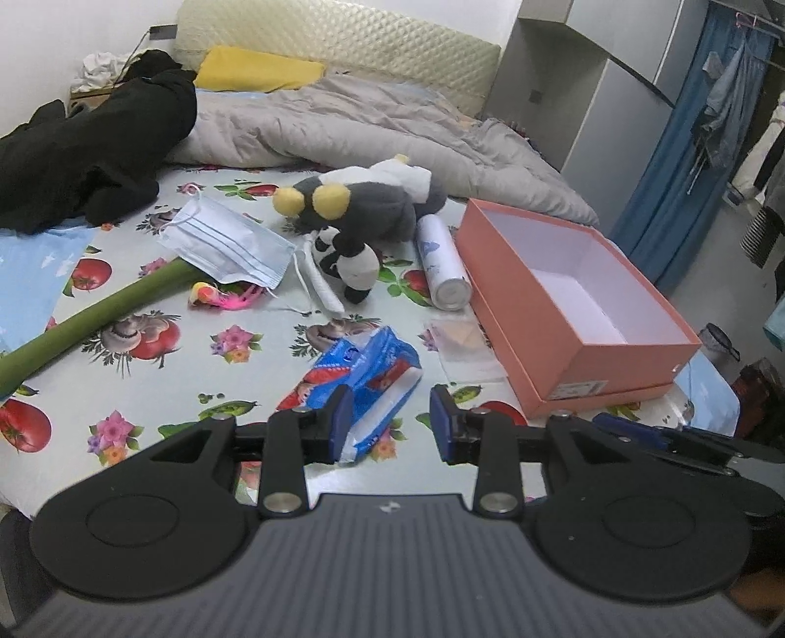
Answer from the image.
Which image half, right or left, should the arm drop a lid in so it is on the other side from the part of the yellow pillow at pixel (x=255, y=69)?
right
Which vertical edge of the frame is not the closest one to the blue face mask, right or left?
right
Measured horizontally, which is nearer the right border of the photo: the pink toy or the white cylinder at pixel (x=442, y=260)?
the white cylinder
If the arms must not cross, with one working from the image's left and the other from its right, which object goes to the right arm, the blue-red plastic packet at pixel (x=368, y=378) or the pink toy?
the blue-red plastic packet
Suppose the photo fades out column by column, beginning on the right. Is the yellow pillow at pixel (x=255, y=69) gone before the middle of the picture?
no
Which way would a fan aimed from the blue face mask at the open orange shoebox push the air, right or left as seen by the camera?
right
